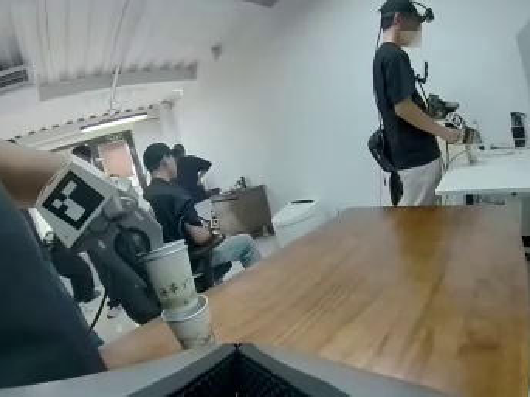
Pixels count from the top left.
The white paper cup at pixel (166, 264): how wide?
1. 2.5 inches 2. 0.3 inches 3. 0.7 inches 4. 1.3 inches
1.

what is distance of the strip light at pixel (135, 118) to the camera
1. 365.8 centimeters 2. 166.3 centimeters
1.

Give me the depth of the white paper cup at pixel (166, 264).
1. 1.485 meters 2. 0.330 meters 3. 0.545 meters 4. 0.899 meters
2.

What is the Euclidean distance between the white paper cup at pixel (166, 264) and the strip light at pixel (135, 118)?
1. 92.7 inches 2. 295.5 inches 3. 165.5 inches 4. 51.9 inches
3.

